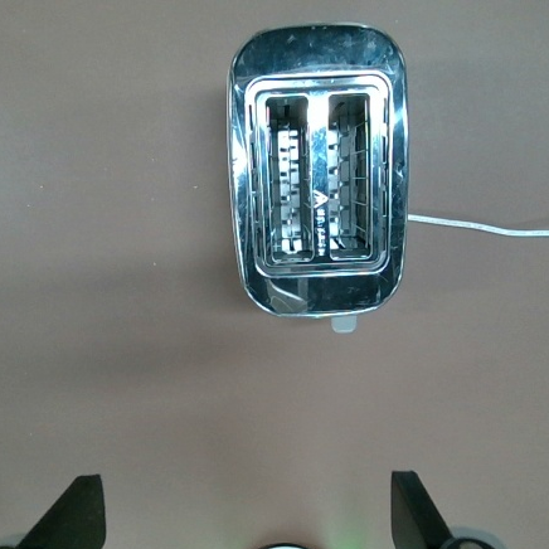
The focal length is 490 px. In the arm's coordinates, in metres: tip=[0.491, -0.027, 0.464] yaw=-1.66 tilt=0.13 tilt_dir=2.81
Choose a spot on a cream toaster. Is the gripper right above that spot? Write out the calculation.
Cream toaster: at (317, 190)
Going straight down, the gripper lands at: (274, 294)
Offset right in the image ≈ 0.038 m
Offset up in the image ≈ 0.092 m
Image right, in the arm's axes = (cos(yaw), sin(yaw)) = (cos(-1.66), sin(-1.66)) = (-0.089, -0.996)
Image up, in the arm's axes = (-sin(yaw), cos(yaw)) = (0.996, -0.089)
Move = offset right × image right + offset up × image up = 0.038 × (-0.089, -0.996) + 0.092 × (0.996, -0.089) = (0.088, -0.046) m
New position = tip + move = (0.491, -0.027) + (0.088, -0.046) = (0.579, -0.073) m
Length of the move = √(0.088² + (-0.046)²) = 0.099 m
Lined up (within 0.02 m)? 0.099 ≥ 0.02, so no
